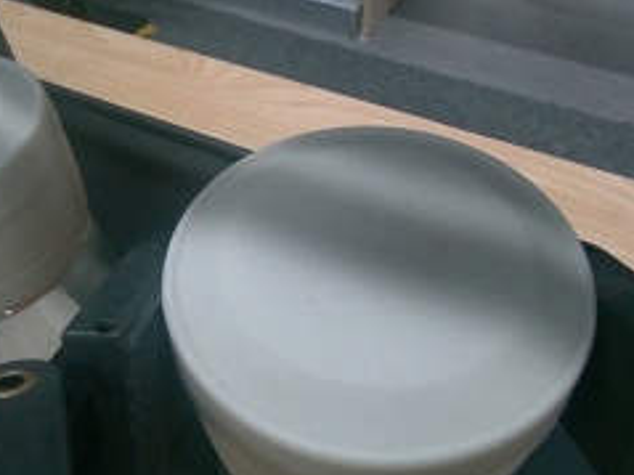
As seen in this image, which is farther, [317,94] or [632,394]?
[317,94]

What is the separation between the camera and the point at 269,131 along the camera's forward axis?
0.357 m

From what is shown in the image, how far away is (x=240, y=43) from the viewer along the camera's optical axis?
164.6 cm

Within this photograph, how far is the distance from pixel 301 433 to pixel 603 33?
1900 mm

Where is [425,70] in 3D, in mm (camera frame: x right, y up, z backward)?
(292, 449, -1548)

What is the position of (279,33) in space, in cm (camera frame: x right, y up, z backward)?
(-10.9, 59.9, -168.4)

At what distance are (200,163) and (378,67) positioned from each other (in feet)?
4.316

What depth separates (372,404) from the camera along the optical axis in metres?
0.061

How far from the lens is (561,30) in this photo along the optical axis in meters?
1.670

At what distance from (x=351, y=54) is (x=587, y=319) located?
1622 millimetres

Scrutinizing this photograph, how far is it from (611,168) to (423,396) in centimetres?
140.3

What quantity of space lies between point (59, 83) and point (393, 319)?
0.393m

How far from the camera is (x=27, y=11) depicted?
18.50 inches

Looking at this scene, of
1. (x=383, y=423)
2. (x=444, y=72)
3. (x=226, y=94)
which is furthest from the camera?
(x=444, y=72)

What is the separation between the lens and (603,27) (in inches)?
66.11

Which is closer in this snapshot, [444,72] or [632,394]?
[632,394]

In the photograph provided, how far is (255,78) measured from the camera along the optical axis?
39.5 cm

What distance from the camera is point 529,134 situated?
1.373m

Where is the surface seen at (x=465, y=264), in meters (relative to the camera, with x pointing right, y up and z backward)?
(0.019, -0.003, -0.073)

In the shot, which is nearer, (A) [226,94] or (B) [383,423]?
(B) [383,423]

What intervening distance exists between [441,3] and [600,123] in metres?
0.664

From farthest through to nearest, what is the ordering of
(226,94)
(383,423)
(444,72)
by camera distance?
(444,72), (226,94), (383,423)

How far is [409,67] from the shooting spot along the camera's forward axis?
61.26 inches
